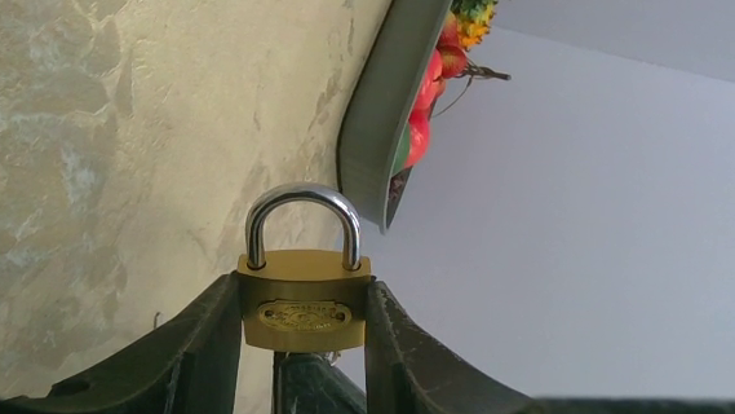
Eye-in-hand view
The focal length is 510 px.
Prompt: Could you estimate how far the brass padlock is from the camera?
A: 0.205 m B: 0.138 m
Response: B

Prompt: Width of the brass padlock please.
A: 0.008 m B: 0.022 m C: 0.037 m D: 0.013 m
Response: C

